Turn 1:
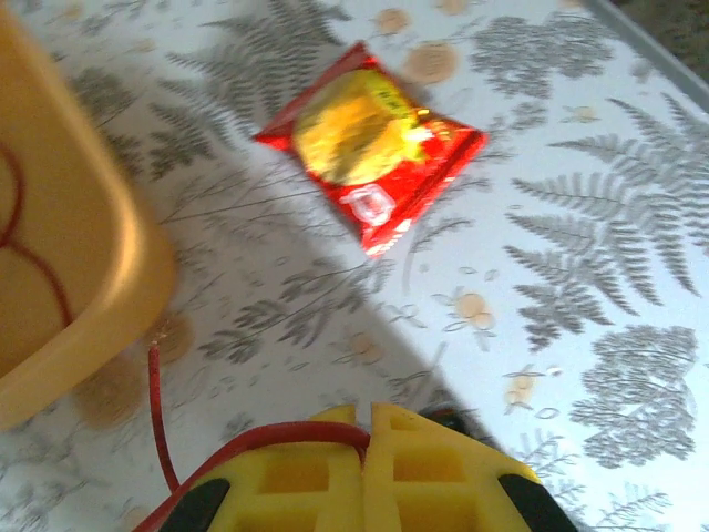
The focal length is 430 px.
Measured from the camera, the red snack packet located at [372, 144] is 21.5 cm away.
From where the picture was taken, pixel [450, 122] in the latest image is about 22.2 cm away.
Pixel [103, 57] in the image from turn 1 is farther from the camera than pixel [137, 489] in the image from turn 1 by 7.0 cm.
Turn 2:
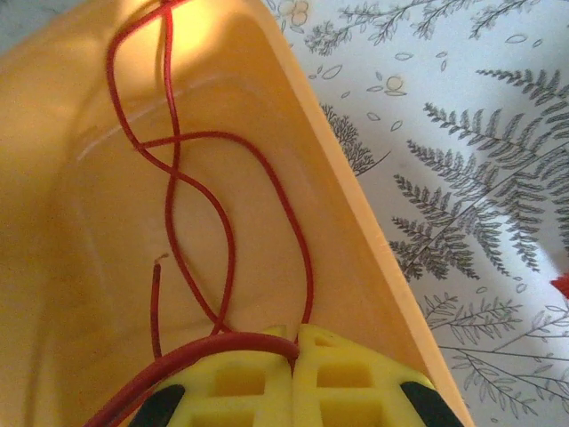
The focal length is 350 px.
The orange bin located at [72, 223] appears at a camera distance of 19.4 cm.
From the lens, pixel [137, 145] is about 18.9 cm away.
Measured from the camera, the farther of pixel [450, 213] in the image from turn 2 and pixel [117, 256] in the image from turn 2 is pixel [117, 256] in the image from turn 2.
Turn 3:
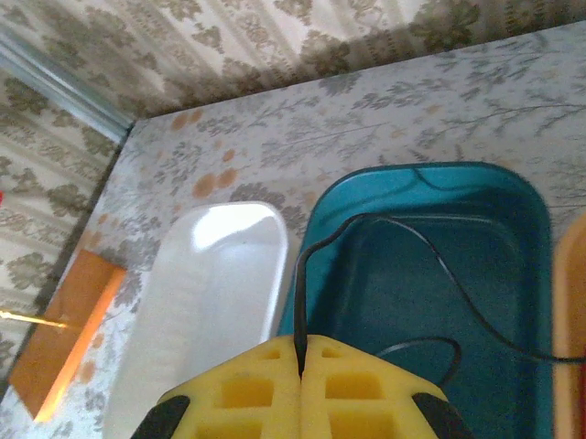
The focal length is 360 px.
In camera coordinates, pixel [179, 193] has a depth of 52.1 cm.
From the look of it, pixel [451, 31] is 37.1 cm from the camera.
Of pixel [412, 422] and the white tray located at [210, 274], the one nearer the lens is pixel [412, 422].
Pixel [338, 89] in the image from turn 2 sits 17.8 cm from the camera.
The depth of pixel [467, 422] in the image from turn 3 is 23.3 cm.
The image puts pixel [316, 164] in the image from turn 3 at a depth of 40.4 cm.
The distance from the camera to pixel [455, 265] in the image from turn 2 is 16.3 cm.
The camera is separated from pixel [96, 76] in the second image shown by 16.0 cm.
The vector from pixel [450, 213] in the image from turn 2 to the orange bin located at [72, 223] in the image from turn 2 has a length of 20.1 cm.
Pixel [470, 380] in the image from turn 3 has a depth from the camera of 24.1 cm.
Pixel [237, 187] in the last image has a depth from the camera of 45.9 cm.
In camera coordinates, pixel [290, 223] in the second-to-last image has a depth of 17.6 cm.
